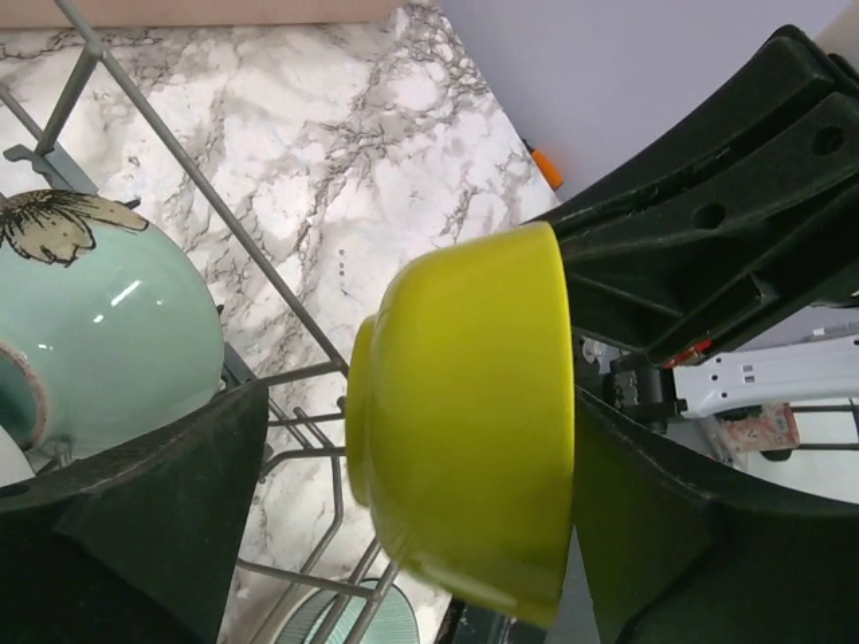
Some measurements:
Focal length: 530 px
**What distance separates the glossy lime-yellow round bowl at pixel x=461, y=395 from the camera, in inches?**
4.6

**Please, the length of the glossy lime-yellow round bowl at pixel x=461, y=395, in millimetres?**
88

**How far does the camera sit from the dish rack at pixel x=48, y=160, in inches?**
9.2

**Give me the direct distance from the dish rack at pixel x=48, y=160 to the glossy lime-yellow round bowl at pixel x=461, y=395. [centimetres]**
23.3

